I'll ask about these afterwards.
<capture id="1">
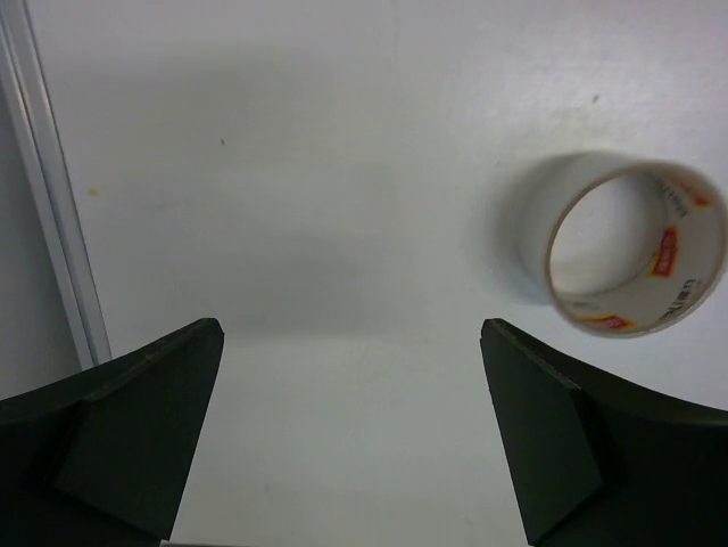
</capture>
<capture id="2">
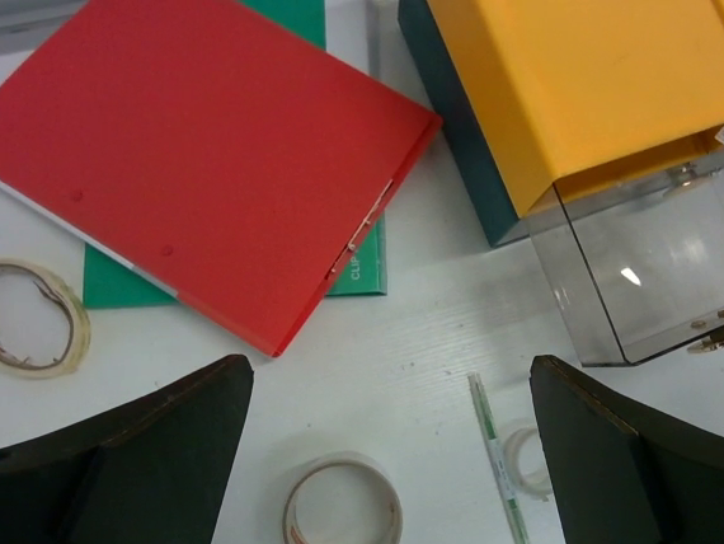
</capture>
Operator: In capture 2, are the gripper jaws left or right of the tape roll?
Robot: right
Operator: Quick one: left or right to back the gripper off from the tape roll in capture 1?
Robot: left
